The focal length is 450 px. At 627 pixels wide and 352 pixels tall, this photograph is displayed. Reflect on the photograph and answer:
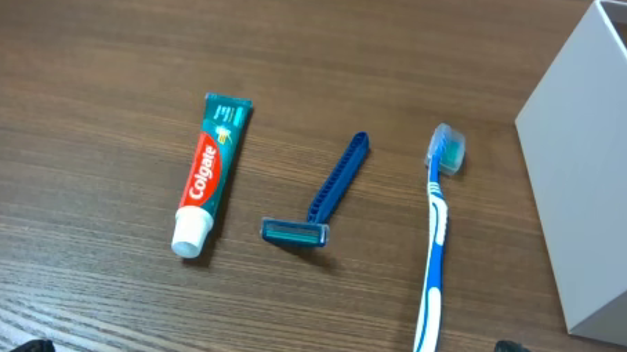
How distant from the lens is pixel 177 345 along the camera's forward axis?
212 mm

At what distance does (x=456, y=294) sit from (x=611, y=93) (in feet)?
0.454

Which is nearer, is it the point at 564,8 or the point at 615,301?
the point at 615,301

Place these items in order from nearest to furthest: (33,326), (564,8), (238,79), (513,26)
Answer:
(33,326)
(238,79)
(513,26)
(564,8)

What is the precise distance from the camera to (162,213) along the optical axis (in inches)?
10.42

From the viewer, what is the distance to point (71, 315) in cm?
21.3

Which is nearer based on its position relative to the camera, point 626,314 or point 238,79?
point 626,314

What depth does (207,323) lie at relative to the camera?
0.222m

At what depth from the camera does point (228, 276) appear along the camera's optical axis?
0.795 ft

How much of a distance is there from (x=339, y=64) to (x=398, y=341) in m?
0.252

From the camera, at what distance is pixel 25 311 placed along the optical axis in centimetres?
21.0

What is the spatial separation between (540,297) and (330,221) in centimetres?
12.9

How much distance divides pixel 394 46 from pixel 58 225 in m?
0.328

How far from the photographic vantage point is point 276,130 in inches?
13.02

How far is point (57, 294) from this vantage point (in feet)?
0.717

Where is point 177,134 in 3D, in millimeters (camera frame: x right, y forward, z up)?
(-97, 313, 29)

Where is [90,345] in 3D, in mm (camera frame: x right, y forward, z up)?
(-108, 204, -82)

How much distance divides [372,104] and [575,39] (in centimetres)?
14.0

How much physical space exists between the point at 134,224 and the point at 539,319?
0.237m

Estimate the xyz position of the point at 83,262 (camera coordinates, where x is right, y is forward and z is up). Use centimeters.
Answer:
(-12.7, 23.4, -4.8)

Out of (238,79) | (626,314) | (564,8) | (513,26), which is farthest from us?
(564,8)

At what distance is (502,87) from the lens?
414mm

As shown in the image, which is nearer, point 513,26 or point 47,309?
point 47,309
